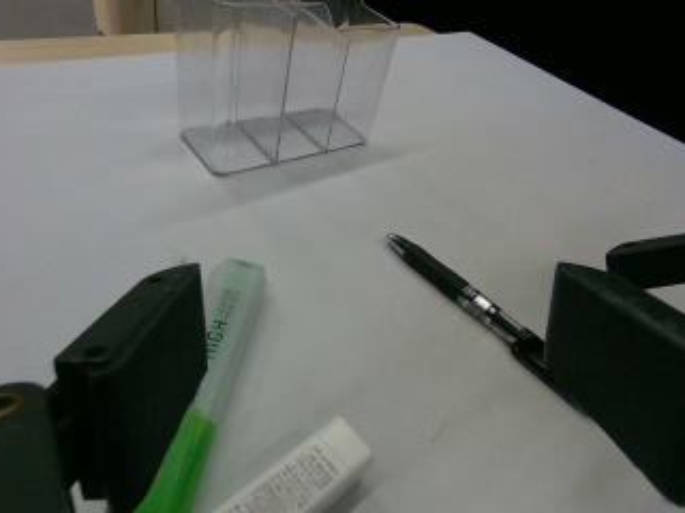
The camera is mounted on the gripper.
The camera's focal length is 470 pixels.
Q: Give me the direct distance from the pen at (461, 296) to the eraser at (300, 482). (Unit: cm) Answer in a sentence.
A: A string stretched from the pen at (461, 296) to the eraser at (300, 482) would measure 13.4 cm.
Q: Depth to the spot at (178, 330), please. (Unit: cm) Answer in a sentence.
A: As far as I can tell, the spot at (178, 330) is 8.2 cm from the camera.
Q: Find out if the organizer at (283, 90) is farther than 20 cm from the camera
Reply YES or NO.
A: YES
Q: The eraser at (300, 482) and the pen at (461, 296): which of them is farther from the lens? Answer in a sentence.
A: Depth comparison of the eraser at (300, 482) and the pen at (461, 296): the farther is the pen.
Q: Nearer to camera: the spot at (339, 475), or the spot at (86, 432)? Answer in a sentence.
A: Of the two, the spot at (339, 475) and the spot at (86, 432), the one nearest the camera is the spot at (86, 432).
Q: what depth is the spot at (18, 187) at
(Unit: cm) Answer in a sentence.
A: The range from the camera to the spot at (18, 187) is 24.5 cm.
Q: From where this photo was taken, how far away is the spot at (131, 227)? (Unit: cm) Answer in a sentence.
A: The spot at (131, 227) has a depth from the camera of 24.1 cm.
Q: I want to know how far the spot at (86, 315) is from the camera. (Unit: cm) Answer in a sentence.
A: Looking through the camera, the spot at (86, 315) is about 19.8 cm away.
